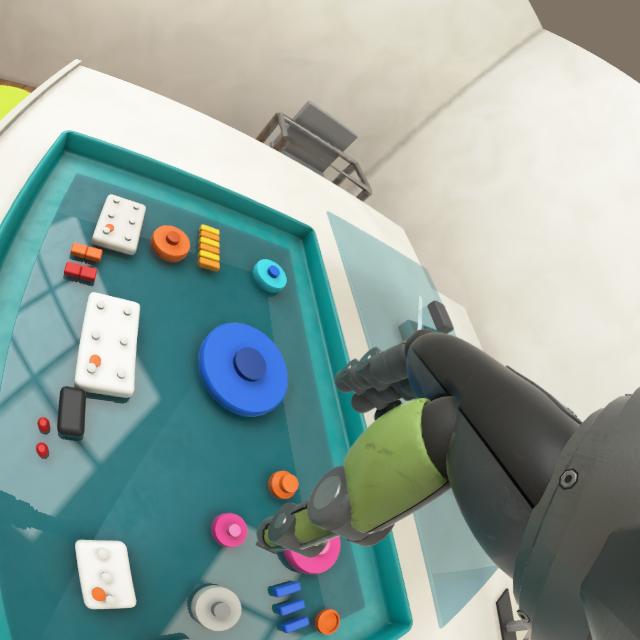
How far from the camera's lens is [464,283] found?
1.827 meters

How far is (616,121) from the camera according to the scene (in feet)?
3.663

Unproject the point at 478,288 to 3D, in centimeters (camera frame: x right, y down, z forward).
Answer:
(91.2, -18.1, 175.1)

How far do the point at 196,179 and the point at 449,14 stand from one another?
7.480 ft

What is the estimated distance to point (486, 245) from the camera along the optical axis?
1.752 meters

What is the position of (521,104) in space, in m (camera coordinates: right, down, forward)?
(1.374, -1.469, 1.625)

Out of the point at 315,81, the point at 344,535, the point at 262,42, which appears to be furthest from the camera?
the point at 315,81

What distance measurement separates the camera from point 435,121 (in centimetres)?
219.0

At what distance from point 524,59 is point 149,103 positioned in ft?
8.430

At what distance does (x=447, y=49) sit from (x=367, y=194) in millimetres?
1459

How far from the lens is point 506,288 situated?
161.7 cm

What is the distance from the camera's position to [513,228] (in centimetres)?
162.9

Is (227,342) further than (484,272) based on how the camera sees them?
No

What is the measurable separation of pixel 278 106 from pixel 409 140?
1.094 meters

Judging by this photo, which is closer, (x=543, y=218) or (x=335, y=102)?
(x=543, y=218)

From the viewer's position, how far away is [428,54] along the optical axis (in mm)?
1741

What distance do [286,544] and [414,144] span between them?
2.779 meters

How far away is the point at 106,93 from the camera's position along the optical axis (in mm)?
637

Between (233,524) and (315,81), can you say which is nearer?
(233,524)

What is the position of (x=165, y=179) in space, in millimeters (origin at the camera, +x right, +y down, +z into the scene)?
(-330, -300, 611)

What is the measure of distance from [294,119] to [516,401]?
179.2 cm

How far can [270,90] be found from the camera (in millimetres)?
1866

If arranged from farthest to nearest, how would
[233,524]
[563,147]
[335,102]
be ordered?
[335,102] → [563,147] → [233,524]
